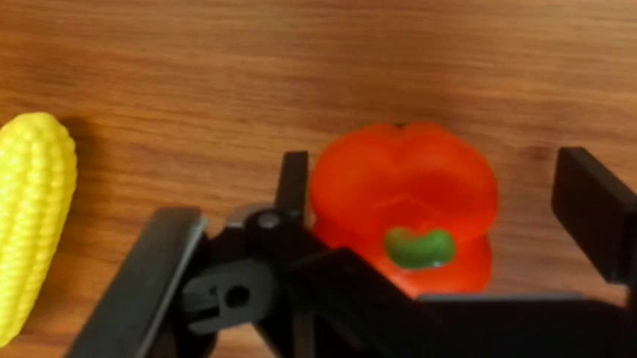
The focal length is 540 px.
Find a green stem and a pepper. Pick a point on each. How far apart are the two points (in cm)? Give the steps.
Green stem: pixel (420, 248), depth ≈ 12.8 cm
Pepper: pixel (406, 191), depth ≈ 13.7 cm
Difference across the image ≈ 1.3 cm
Depth difference = 13.7 − 12.8 = 0.9 cm
Total distance = √(difference across the image² + depth difference²) = √(1.3² + 0.9²) = 1.6 cm
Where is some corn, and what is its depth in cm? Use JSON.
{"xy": [3, 236], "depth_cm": 17.4}
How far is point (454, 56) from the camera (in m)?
0.179
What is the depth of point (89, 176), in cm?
19.8
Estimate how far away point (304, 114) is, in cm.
18.7
